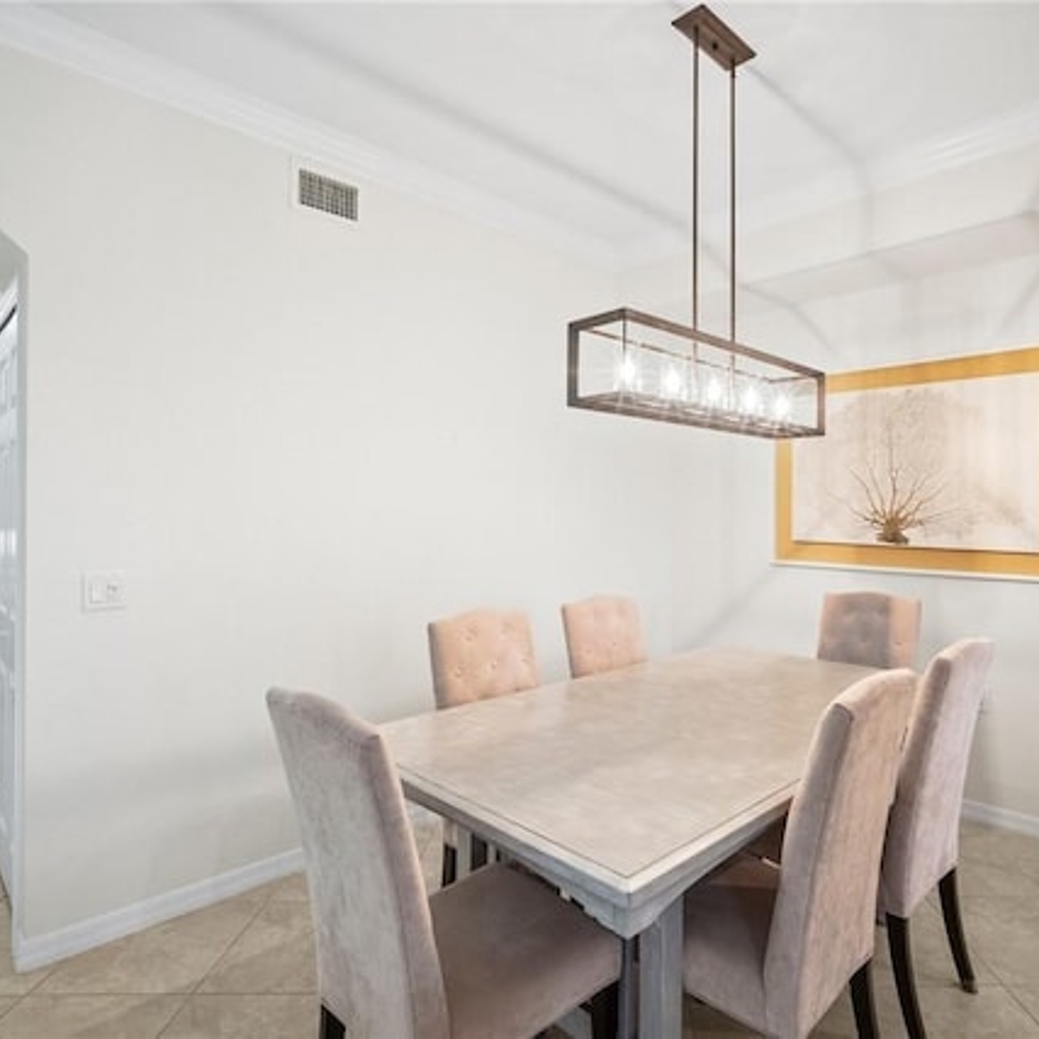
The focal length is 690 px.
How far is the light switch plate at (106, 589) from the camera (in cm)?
218.9
